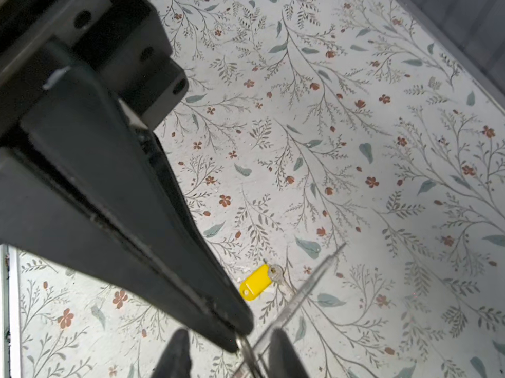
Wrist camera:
The yellow tag at (253,286), relative to the gripper: left side or right side?
[A] left [B] right
=> B
How much more must the gripper move forward for its fingers to be level with the yellow tag at (253,286)?
[A] 23.6 cm [B] 47.6 cm
=> A
